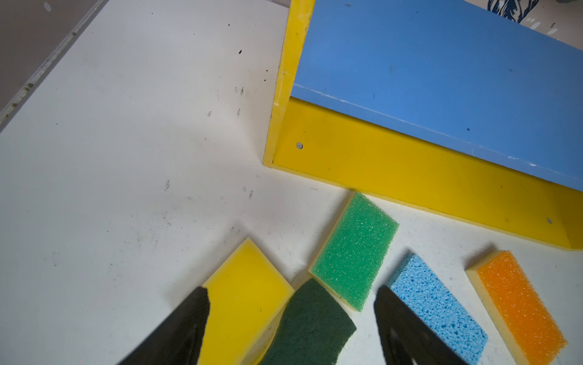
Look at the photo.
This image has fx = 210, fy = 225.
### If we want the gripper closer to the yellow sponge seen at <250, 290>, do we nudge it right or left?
left

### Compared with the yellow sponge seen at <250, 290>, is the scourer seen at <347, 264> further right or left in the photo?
right

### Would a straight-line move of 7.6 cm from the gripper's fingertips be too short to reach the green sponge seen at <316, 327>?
yes

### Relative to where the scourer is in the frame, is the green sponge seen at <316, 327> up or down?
down

